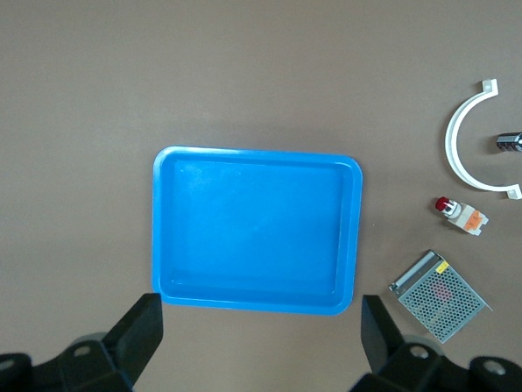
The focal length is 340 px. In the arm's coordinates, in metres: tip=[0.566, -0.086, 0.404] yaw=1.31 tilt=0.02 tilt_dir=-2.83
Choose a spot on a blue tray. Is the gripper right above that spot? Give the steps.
Blue tray: pixel (256, 227)
Going straight down, the gripper lands at: (280, 205)
Error right in the image ~ -0.042 m
Error up in the image ~ -0.036 m
Image right, in the arm's axes = (cos(yaw), sin(yaw)) = (cos(1.31), sin(1.31)) = (0.258, 0.966)
Image up, in the arm's axes = (-sin(yaw), cos(yaw)) = (-0.966, 0.258)
Move = error right * image right + error up * image up = -0.042 * (0.258, 0.966) + (-0.036) * (-0.966, 0.258) = (0.024, -0.050) m
Goal = tip + move = (0.566, -0.086) + (0.024, -0.050) = (0.590, -0.136) m
Distance to move = sqrt(0.024**2 + (-0.050)**2) = 0.055 m
Lined up (within 0.02 m)? 0.055 >= 0.02, so no
